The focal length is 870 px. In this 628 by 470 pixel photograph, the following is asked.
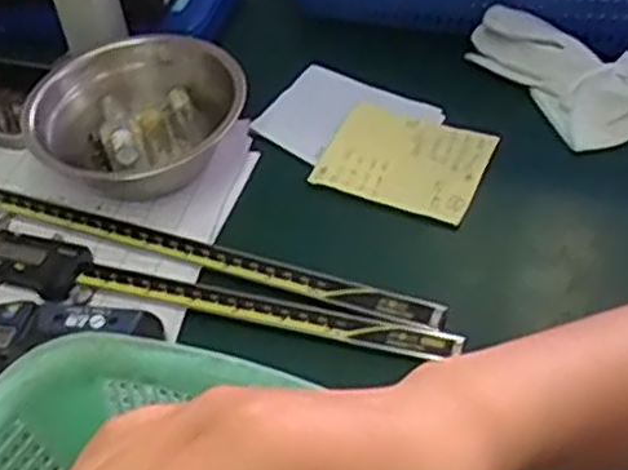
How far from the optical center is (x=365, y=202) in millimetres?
503

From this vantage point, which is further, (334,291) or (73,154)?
(73,154)

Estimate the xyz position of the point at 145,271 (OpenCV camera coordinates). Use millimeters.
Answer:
(-92, 20, 474)

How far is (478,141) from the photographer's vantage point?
51.7 centimetres

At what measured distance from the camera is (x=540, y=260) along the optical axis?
477 millimetres

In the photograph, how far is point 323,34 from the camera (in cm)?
62.1

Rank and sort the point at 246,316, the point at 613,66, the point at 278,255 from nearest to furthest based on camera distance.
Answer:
the point at 246,316
the point at 613,66
the point at 278,255

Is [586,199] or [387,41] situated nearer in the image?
[586,199]

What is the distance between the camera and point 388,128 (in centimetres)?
53.4

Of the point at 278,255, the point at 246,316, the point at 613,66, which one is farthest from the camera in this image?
the point at 278,255

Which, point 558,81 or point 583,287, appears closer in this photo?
point 583,287

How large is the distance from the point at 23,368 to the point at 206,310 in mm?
119

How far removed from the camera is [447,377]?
263mm

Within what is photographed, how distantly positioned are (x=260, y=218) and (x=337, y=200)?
64 millimetres

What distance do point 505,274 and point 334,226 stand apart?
107 mm

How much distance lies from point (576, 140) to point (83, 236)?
29.5 centimetres

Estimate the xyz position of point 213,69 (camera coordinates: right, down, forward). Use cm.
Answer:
(-6.1, -10.0, 52.1)

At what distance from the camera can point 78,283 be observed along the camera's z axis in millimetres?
471

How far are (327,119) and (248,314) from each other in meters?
0.157

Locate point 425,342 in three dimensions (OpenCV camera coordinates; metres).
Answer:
(0.055, 0.053, 0.430)

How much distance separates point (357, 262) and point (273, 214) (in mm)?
61

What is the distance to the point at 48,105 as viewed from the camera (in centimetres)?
49.2

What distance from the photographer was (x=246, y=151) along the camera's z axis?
542 mm
